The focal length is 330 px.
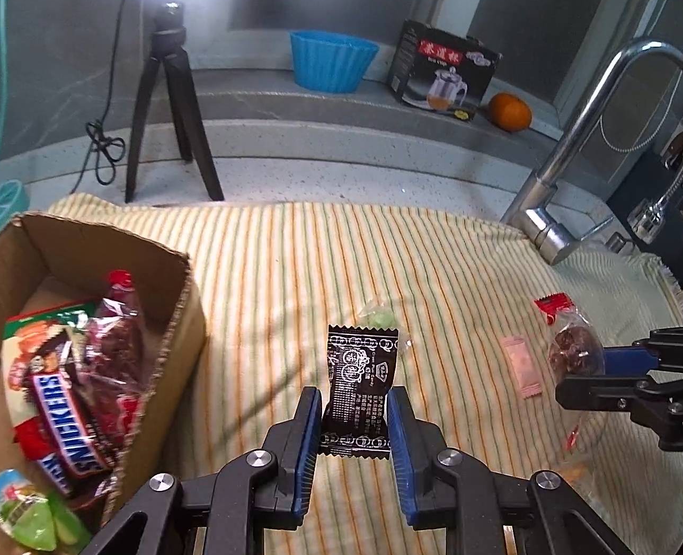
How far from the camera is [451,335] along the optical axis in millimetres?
220

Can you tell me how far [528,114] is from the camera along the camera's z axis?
1.312 ft

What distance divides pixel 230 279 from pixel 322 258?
0.07 m

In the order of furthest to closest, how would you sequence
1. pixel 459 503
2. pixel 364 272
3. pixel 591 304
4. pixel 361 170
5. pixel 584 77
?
pixel 584 77 → pixel 361 170 → pixel 591 304 → pixel 364 272 → pixel 459 503

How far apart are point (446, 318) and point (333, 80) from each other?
0.999 feet

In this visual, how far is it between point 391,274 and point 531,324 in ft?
0.43

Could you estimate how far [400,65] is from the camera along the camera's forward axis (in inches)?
14.52

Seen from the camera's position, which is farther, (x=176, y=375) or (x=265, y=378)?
(x=265, y=378)

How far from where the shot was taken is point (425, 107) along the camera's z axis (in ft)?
1.25

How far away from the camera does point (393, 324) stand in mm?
213

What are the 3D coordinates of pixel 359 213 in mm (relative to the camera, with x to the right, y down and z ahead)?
(16, -59, 295)

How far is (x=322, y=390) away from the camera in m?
0.18

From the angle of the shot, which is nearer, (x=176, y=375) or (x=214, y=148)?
(x=176, y=375)

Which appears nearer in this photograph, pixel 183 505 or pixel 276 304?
pixel 183 505

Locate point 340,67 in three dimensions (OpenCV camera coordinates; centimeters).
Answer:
(-0.3, -24.9, 32.5)

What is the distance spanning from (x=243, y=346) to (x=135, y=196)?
248 millimetres

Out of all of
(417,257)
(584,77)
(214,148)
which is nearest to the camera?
(417,257)

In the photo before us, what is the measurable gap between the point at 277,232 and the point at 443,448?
211mm

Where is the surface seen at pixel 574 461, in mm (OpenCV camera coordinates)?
(177, 135, 170)

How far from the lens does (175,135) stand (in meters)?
0.33

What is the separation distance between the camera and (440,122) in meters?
0.39

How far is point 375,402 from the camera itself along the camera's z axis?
11.5 cm

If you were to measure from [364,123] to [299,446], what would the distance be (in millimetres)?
389
